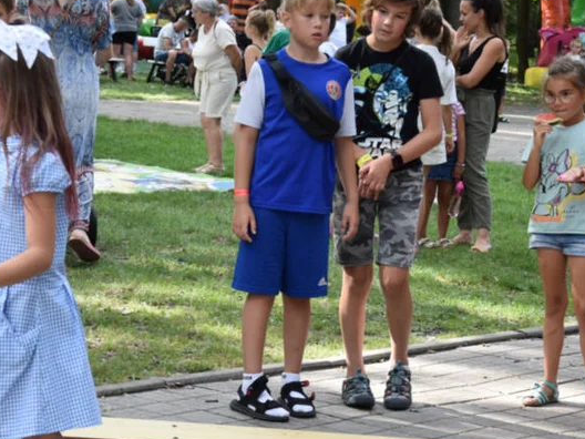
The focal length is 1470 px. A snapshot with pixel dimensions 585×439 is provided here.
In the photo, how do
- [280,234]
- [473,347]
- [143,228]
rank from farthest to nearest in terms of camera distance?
[143,228] > [473,347] > [280,234]

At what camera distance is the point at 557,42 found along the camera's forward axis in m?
33.6

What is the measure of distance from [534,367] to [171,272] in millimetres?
2881

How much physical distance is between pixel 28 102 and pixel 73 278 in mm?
5254

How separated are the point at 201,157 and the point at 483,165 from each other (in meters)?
5.41

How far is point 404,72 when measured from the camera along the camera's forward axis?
7.04m

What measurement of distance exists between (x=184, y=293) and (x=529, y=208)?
19.2 feet

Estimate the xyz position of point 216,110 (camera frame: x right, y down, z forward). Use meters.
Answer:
(-0.79, -1.13, 15.23)

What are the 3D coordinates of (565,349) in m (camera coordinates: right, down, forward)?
(1.61, 0.77, 8.71)

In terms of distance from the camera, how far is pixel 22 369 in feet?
14.2

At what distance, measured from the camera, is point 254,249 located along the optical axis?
661 cm

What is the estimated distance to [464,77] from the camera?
11519mm

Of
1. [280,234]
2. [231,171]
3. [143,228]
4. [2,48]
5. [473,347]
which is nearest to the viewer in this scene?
[2,48]

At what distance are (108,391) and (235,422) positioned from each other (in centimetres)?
73

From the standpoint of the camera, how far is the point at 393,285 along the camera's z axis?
7.09 meters

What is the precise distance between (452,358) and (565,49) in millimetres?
25478

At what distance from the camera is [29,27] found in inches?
174

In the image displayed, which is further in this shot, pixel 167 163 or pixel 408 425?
pixel 167 163

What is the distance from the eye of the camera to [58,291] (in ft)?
14.6

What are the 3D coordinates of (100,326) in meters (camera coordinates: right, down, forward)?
(-1.08, 0.60, 8.26)

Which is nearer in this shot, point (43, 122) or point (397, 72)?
point (43, 122)

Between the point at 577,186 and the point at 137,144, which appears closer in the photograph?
the point at 577,186

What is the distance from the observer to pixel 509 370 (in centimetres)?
802
